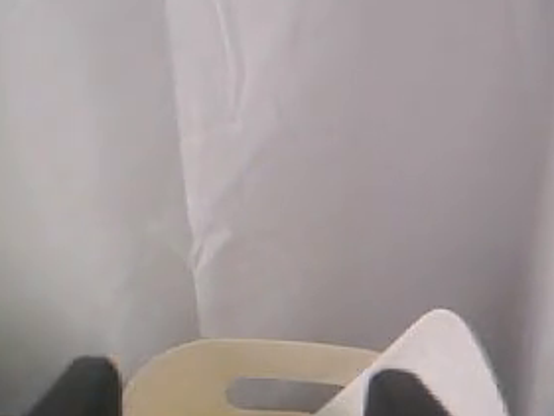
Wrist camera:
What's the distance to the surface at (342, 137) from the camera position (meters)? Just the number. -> 0.608
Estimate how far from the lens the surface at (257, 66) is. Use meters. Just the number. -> 0.580
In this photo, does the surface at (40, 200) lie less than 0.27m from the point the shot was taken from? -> no
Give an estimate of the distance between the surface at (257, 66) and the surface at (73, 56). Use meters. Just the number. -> 0.110
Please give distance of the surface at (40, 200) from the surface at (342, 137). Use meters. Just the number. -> 0.201
